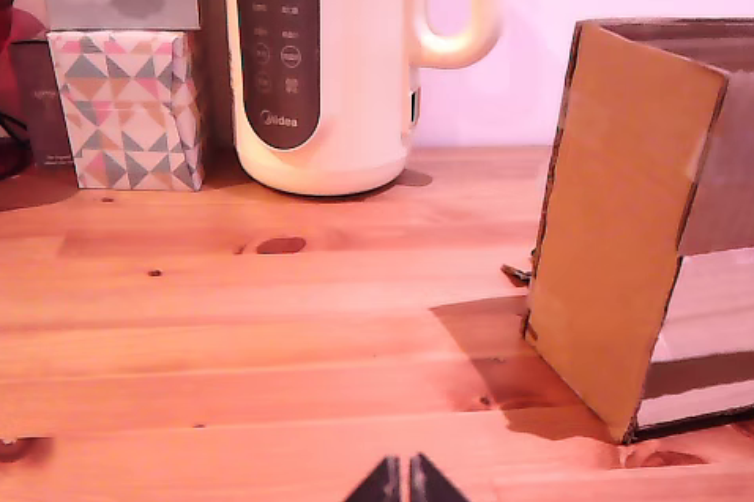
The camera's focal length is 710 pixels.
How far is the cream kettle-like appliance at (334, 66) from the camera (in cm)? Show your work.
Physical size ≈ 19.1 cm
Endpoints: (231, 66), (469, 66)
Apparent size = 469 − 231 = 238 px
Distance = focal length × physical size / apparent size = 710 × 19.1 / 238 = 57.0 cm
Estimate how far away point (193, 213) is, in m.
0.56
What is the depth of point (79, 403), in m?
0.36
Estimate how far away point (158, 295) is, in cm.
45.2
